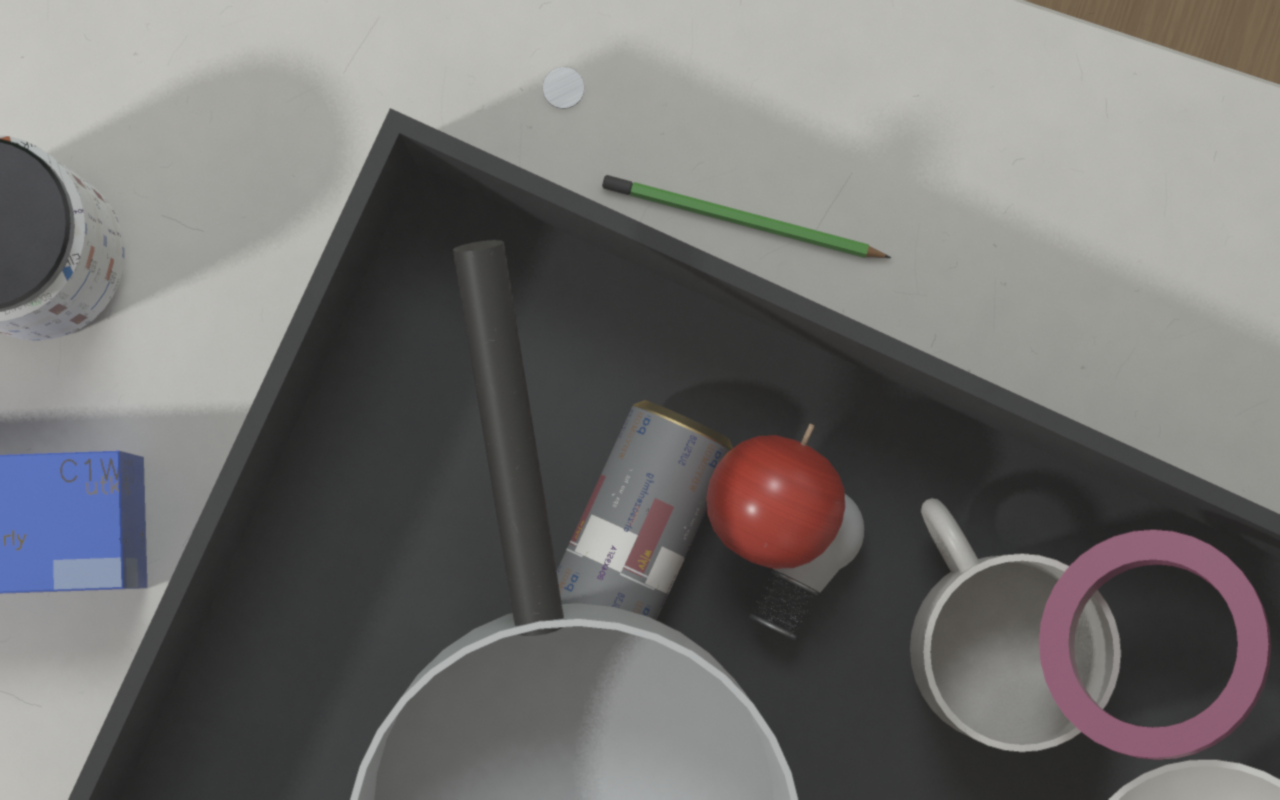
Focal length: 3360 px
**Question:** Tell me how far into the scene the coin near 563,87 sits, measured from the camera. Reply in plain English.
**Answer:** 1.65 metres.

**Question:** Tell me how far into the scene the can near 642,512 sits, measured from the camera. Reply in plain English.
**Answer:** 1.58 metres.

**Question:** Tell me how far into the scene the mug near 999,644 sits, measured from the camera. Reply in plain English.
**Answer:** 1.63 metres.

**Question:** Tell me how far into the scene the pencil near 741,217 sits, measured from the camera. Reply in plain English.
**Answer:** 1.64 metres.

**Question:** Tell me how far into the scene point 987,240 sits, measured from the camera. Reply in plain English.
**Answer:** 1.65 metres.

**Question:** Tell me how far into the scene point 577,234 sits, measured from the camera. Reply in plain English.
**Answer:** 1.62 metres.

